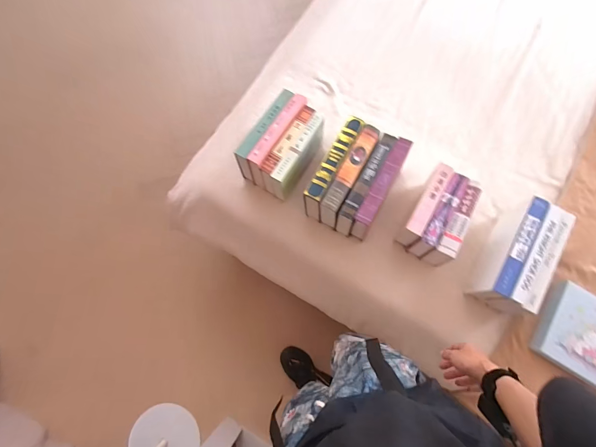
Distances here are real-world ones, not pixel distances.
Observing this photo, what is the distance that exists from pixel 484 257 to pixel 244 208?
0.749 m

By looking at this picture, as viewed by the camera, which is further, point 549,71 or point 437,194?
point 549,71

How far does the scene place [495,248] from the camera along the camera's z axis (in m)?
0.943

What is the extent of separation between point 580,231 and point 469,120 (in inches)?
18.19

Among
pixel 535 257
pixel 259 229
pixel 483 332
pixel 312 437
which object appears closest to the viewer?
pixel 312 437

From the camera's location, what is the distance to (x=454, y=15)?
1174 millimetres

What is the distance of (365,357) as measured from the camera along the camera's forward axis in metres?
0.673

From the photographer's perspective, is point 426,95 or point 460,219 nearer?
point 460,219

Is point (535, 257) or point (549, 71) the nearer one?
point (535, 257)

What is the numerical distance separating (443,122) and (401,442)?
3.399ft

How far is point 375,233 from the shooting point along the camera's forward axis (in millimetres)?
994

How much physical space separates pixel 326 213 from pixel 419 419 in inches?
26.38

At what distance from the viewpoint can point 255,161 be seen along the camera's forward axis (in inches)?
34.17

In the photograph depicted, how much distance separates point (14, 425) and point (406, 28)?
7.247ft

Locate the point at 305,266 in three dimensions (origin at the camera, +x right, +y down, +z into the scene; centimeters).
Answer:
(2.4, 14.8, 109.6)

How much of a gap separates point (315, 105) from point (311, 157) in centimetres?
22.2

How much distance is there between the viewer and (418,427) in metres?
0.316

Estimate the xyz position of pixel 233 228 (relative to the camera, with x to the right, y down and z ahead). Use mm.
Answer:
(-219, 17, 1082)

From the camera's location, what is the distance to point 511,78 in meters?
1.102

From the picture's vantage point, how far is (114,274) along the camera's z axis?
2024 mm

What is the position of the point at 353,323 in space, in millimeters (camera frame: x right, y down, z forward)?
(187, 336, 1077)

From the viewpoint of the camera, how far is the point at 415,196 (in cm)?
99.2

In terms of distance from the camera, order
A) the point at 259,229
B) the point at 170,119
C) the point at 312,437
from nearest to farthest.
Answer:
the point at 312,437, the point at 259,229, the point at 170,119
